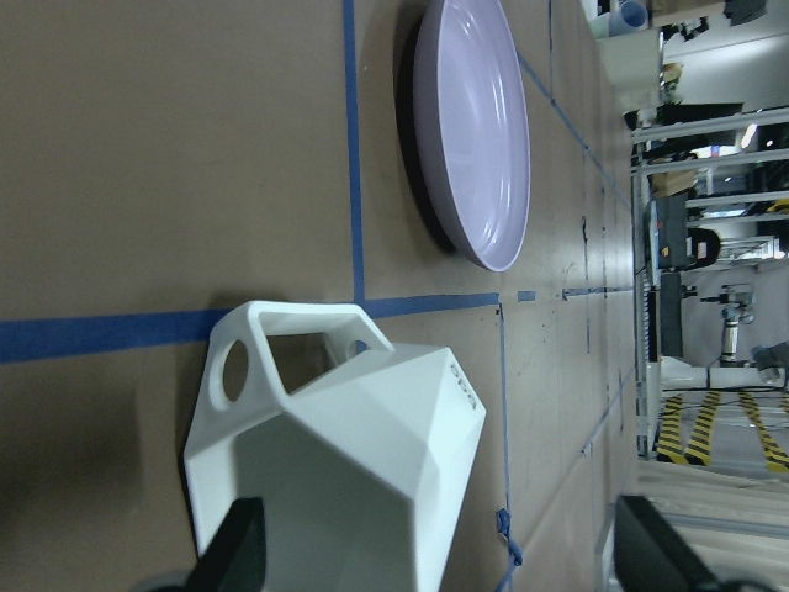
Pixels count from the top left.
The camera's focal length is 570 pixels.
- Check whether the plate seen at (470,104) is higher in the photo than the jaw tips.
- yes
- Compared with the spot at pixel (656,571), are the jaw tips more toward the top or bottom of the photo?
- top
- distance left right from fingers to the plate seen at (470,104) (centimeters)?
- right by 4.1 centimeters
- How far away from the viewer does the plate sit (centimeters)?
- about 42.1 centimeters
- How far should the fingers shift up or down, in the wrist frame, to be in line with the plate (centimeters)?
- up by 17.2 centimeters
